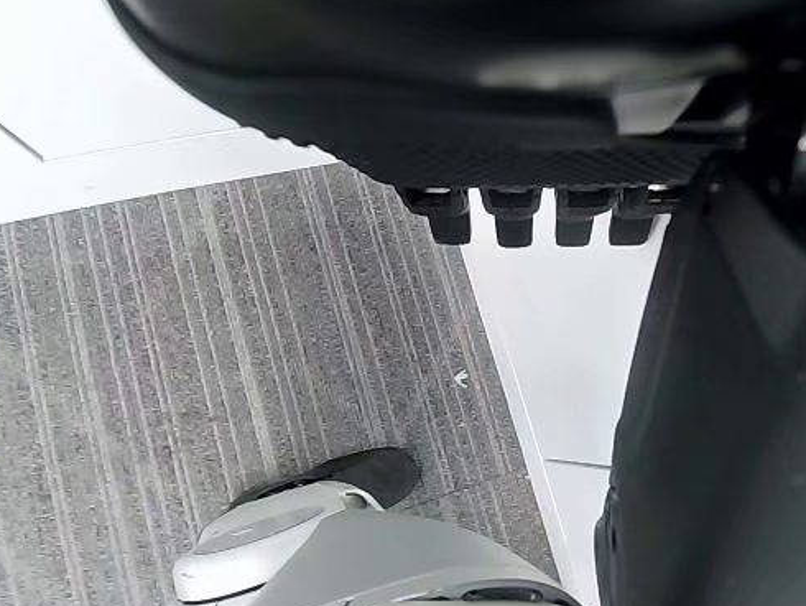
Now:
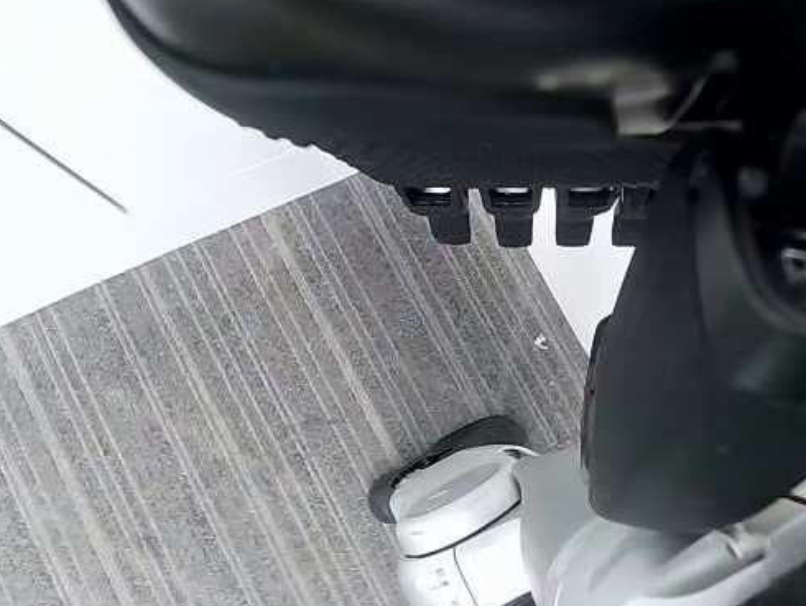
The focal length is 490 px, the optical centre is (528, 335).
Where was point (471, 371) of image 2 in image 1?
[379, 394]
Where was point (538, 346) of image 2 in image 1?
[458, 383]
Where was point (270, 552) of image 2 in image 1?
[110, 546]
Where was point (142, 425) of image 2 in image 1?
[10, 381]
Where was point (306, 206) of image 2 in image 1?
[247, 189]
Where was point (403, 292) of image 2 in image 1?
[327, 298]
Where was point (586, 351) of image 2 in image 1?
[507, 397]
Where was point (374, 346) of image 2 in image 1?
[281, 348]
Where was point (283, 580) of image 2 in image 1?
[116, 580]
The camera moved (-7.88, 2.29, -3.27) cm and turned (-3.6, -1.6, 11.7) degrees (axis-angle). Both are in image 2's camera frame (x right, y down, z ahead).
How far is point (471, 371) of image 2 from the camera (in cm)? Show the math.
Same point in image 1: (379, 394)
Lens distortion: small
Without the rotation = (379, 394) rotated by (3.6, 1.6, -11.7) degrees = (406, 390)
Shift in x = 406 − 471 = -65 px
Pixels from centre = 406 − 528 = -122 px
Depth = (focal length × move right − pixels from centre × move ahead) / shift = (490 × (-7.88) − (-122) × (-3.27)) / (-65) = (-3861.2 − 398.94) / (-65) = -4260.14 / (-65) = 65.5 cm
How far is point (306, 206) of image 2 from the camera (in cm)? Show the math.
Same point in image 1: (247, 189)
Lens distortion: small
Without the rotation = (247, 189) rotated by (3.6, 1.6, -11.7) degrees = (234, 217)
Shift in x = 234 − 306 = -72 px
Pixels from centre = 234 − 528 = -294 px
Depth = (focal length × move right − pixels from centre × move ahead) / shift = (490 × (-7.88) − (-294) × (-3.27)) / (-72) = (-3861.2 − 961.38) / (-72) = -4822.58 / (-72) = 67.0 cm
